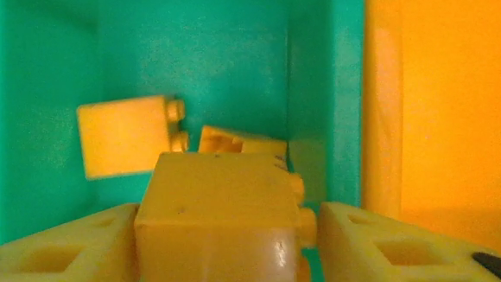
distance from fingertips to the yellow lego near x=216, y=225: 2 cm.
